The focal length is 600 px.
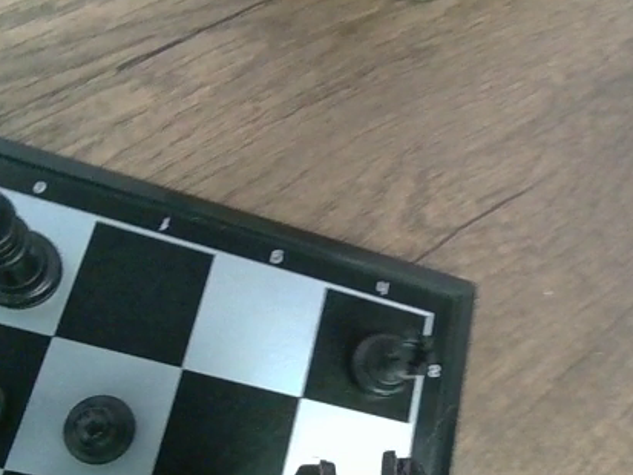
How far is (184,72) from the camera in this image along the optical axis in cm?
20.0

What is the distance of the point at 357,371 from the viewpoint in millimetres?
158

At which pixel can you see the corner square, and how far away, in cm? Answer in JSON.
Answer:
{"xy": [339, 324], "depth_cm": 16.7}

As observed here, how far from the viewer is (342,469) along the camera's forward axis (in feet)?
0.505

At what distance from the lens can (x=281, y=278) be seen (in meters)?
0.167

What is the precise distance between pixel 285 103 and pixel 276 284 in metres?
0.070

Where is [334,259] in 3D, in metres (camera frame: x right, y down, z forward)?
(0.005, 0.007, 0.172)

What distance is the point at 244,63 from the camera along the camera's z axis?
206 millimetres

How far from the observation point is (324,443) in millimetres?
155

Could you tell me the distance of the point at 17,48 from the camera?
0.190 meters

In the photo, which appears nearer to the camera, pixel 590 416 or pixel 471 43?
pixel 590 416

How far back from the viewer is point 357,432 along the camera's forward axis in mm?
158

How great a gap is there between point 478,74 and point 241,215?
11.6cm

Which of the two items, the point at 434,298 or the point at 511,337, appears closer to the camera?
the point at 434,298

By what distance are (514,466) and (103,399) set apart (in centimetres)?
12.4

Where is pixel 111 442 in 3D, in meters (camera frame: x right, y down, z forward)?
(-0.047, 0.047, 0.138)

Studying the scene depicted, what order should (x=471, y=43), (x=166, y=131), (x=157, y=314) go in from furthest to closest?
(x=471, y=43) > (x=166, y=131) > (x=157, y=314)

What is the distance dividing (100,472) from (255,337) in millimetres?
49
